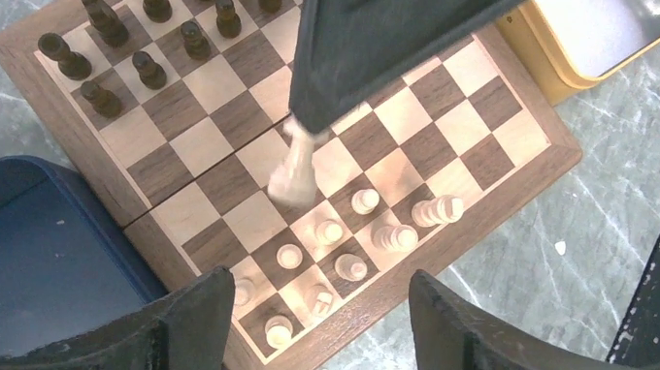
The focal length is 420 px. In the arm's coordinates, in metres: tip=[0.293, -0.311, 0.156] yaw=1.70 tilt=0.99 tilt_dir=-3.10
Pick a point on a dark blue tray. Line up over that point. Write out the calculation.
Dark blue tray: pixel (40, 261)
Spot straight below the gripper: (305, 271)
Gap right in the image ≈ -0.173 m
Gap up in the image ≈ 0.005 m
Image right, in the arm's axes = (cos(yaw), sin(yaw)) = (cos(1.70), sin(1.70)) = (-0.129, 0.992)
Image up, in the arm's axes = (-sin(yaw), cos(yaw)) = (-0.992, -0.129)
Move = gap right * image right + gap up * image up = -0.173 * (-0.129, 0.992) + 0.005 * (-0.992, -0.129) = (0.017, -0.172) m
Target = tip + move = (0.293, -0.311) + (0.017, -0.172) = (0.310, -0.483) m
Length of the move = sqrt(0.017^2 + (-0.172)^2) = 0.173 m
Already lined up (within 0.02 m)? 0.173 >= 0.02, so no
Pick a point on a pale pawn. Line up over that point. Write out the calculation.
Pale pawn: pixel (394, 238)
Spot straight below the gripper: (305, 271)
Gap right in the image ≈ 0.056 m
Gap up in the image ≈ 0.022 m
Image right, in the arm's axes = (cos(yaw), sin(yaw)) = (cos(1.70), sin(1.70)) = (-0.129, 0.992)
Image up, in the arm's axes = (-sin(yaw), cos(yaw)) = (-0.992, -0.129)
Move = gap right * image right + gap up * image up = 0.056 * (-0.129, 0.992) + 0.022 * (-0.992, -0.129) = (-0.029, 0.053) m
Target = tip + move = (0.293, -0.311) + (-0.029, 0.053) = (0.264, -0.258) m
Length of the move = sqrt((-0.029)^2 + 0.053^2) = 0.060 m
Already lined up (within 0.02 m)? 0.060 >= 0.02, so no
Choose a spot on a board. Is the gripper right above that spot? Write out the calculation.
Board: pixel (460, 133)
Spot straight below the gripper: (305, 271)
Gap right in the image ≈ 0.106 m
Gap up in the image ≈ 0.097 m
Image right, in the arm's axes = (cos(yaw), sin(yaw)) = (cos(1.70), sin(1.70)) = (-0.129, 0.992)
Image up, in the arm's axes = (-sin(yaw), cos(yaw)) = (-0.992, -0.129)
Move = gap right * image right + gap up * image up = 0.106 * (-0.129, 0.992) + 0.097 * (-0.992, -0.129) = (-0.110, 0.093) m
Target = tip + move = (0.293, -0.311) + (-0.110, 0.093) = (0.183, -0.218) m
Length of the move = sqrt((-0.110)^2 + 0.093^2) = 0.144 m
Lined up (within 0.02 m)? 0.144 >= 0.02, so no
